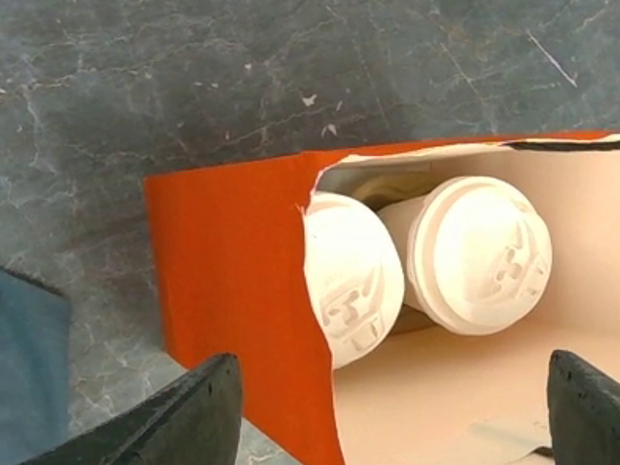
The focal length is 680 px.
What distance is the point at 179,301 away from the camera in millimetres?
373

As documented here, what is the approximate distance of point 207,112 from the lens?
0.45 m

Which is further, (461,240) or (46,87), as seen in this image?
(46,87)

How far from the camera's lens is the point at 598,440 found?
102 mm

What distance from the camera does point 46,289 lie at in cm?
41.1

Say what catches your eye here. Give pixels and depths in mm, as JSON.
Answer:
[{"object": "orange paper bag", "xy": [226, 260], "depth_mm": 297}]

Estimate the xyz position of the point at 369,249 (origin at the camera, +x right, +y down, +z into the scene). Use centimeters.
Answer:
(3.1, 0.9, 34.6)

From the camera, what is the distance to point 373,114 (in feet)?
1.63

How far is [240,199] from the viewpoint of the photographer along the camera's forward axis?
27.2 cm

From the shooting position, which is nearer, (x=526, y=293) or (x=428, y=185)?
(x=526, y=293)

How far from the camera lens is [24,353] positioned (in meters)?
0.40

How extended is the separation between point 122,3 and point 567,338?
1.069 feet

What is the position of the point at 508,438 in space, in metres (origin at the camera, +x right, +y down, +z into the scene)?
(0.076, 0.079, 0.248)

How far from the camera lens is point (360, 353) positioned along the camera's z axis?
1.126 ft

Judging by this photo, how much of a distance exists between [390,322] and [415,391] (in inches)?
1.58

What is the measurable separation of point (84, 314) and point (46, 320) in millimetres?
25

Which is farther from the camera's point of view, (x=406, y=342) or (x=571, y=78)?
(x=571, y=78)

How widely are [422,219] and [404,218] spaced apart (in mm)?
24
